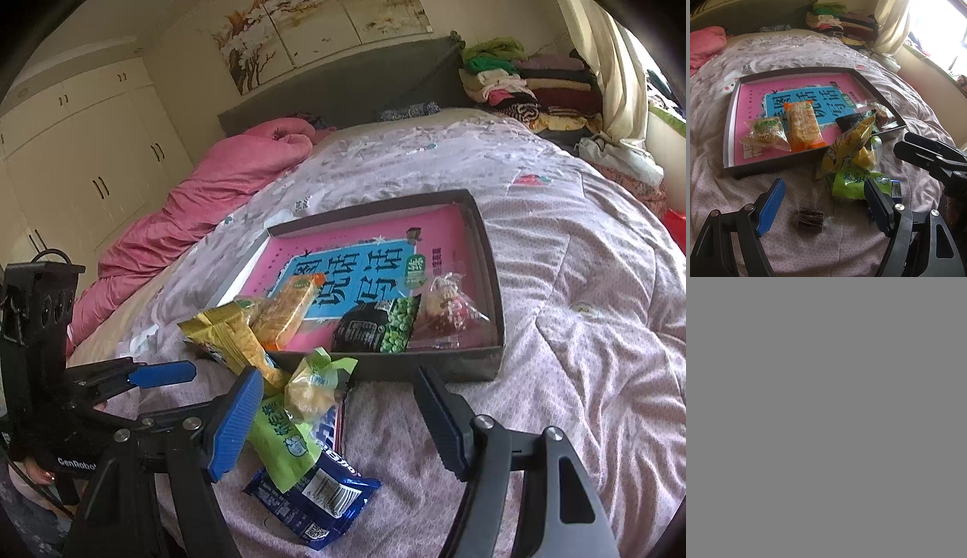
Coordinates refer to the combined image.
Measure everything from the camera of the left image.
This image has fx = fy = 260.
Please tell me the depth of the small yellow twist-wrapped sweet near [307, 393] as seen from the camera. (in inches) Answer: It's 6.0 inches away.
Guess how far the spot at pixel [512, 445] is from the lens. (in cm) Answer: It's about 6.3 centimetres away.
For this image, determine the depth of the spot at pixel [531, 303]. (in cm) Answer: It's roughly 17.6 centimetres from the lens.
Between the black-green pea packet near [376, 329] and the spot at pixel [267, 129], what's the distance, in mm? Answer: About 1200 millimetres apart.
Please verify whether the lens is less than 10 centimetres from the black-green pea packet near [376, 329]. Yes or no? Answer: no
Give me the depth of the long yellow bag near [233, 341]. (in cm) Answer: Its depth is about 13.9 centimetres.
